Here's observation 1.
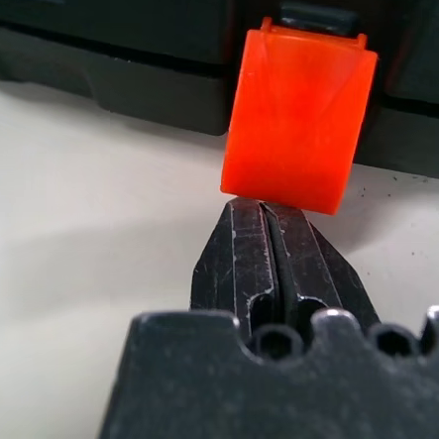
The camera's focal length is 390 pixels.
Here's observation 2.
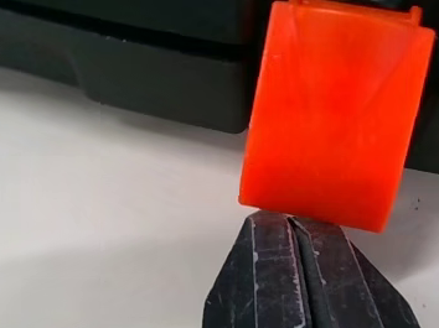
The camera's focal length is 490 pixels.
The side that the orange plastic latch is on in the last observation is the right.
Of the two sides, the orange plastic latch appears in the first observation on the right.
